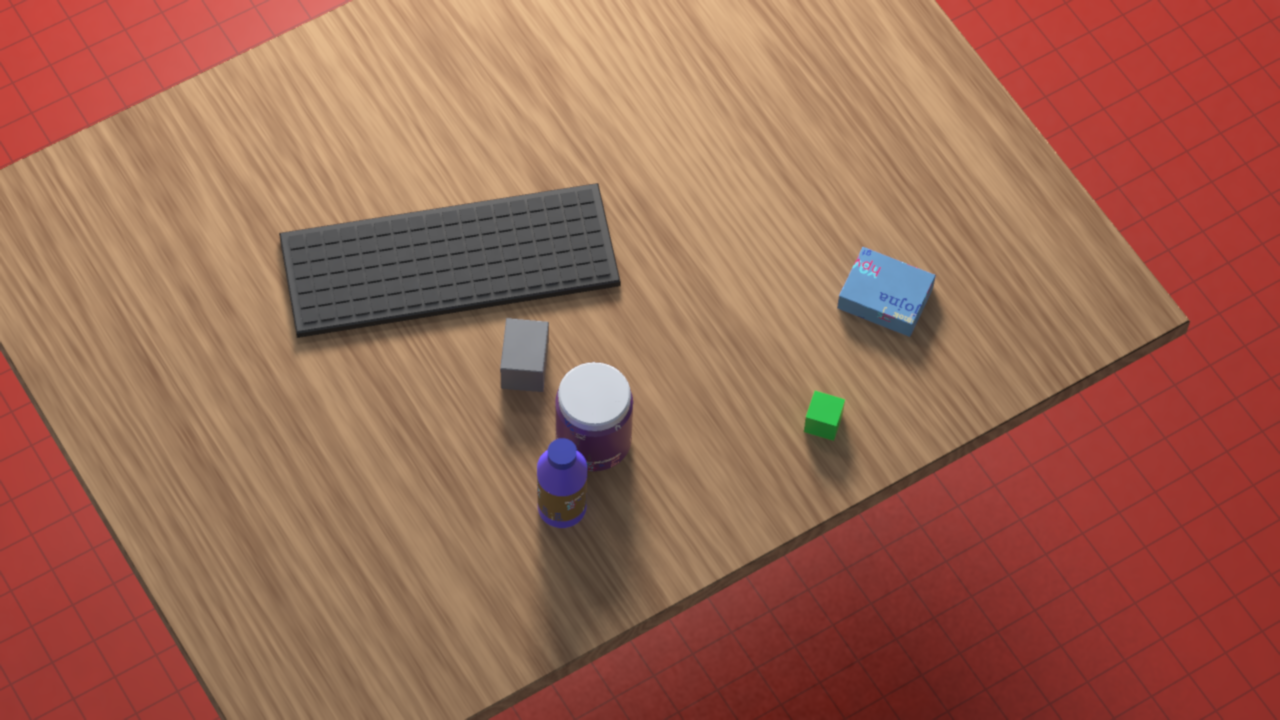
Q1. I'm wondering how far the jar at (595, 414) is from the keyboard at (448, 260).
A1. around 1.0 ft

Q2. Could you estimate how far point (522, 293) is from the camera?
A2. around 12.0 ft

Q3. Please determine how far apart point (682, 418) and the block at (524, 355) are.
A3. around 0.6 ft

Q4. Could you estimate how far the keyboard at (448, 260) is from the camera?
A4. around 12.0 ft

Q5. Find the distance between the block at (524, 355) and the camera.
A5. around 11.7 ft

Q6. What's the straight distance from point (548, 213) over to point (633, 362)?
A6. around 0.7 ft

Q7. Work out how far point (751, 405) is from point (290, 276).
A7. around 1.7 ft

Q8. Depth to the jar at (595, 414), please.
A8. around 11.4 ft

